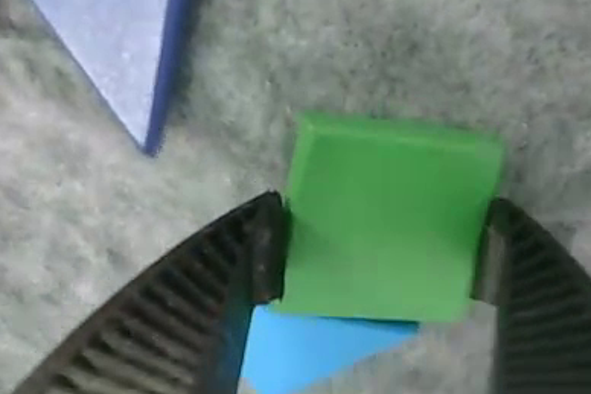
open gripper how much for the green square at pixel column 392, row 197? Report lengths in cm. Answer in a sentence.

The width across the green square at pixel column 392, row 197 works out to 3.3 centimetres.

